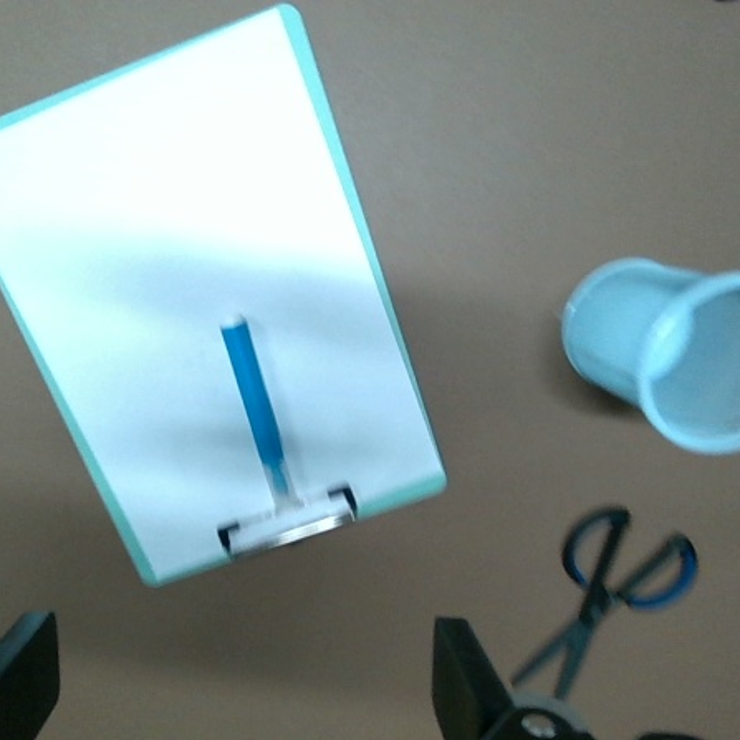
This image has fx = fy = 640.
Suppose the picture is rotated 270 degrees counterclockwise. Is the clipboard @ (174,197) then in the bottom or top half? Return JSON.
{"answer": "top"}
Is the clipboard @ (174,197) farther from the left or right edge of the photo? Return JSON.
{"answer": "right"}
